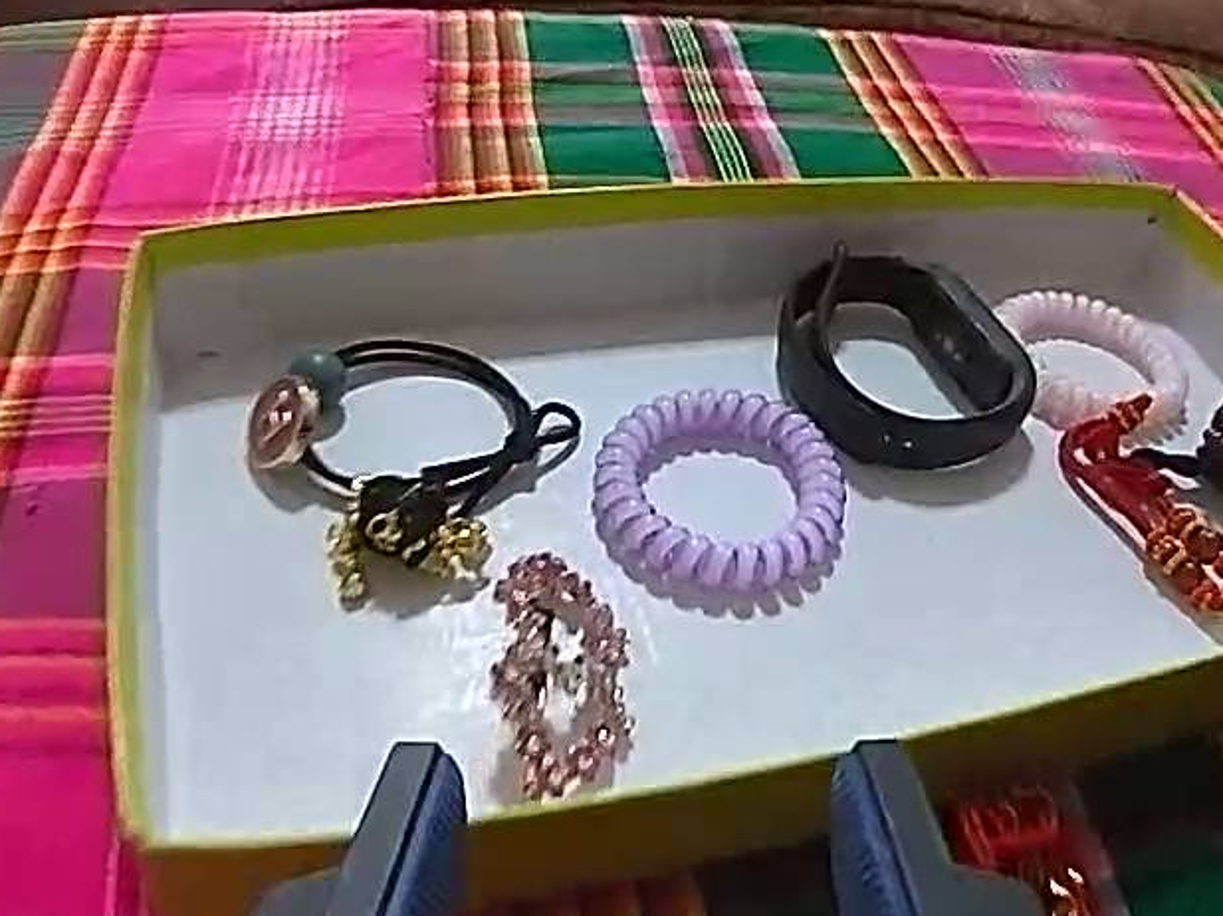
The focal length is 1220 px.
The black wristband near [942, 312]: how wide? ~5.9 centimetres
